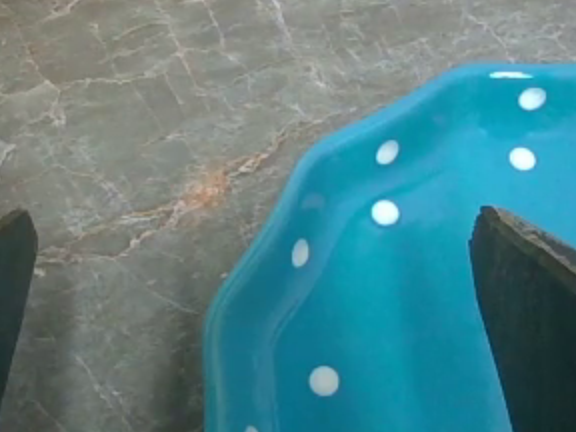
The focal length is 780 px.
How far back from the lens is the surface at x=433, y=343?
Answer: ~20.1 cm
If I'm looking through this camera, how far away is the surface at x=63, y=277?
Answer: ~21.7 cm
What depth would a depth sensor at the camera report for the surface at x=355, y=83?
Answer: ~24.4 cm
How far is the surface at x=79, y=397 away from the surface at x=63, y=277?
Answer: ~3.3 cm
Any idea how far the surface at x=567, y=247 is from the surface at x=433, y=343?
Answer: ~8.1 cm
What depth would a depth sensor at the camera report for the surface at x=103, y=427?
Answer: ~20.2 cm
